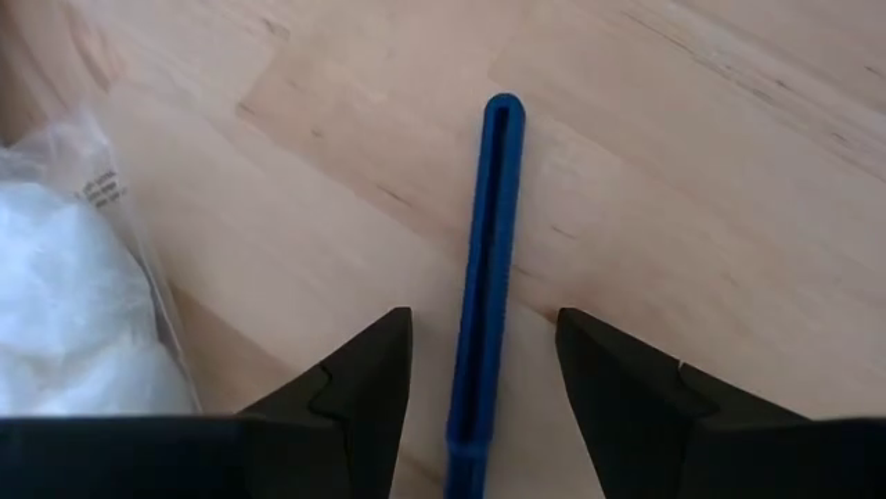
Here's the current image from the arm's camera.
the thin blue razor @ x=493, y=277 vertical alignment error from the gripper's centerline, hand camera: up 0.5 inches
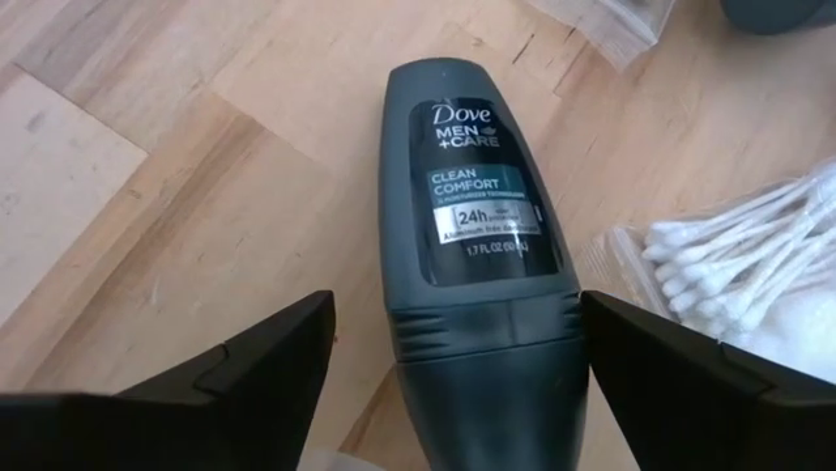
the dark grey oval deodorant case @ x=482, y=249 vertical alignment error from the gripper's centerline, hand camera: up 0.9 inches
